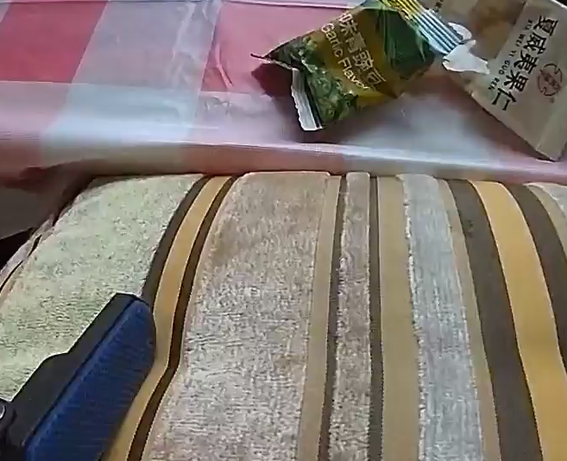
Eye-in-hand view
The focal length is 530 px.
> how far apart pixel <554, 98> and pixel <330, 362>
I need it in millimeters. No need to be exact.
145
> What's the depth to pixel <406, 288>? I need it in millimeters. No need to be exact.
118
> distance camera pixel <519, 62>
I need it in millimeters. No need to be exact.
182
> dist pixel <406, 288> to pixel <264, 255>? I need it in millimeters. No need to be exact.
36
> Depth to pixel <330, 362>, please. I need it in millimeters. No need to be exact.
107
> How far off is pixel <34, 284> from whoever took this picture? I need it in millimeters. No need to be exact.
140
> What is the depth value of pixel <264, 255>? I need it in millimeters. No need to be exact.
132
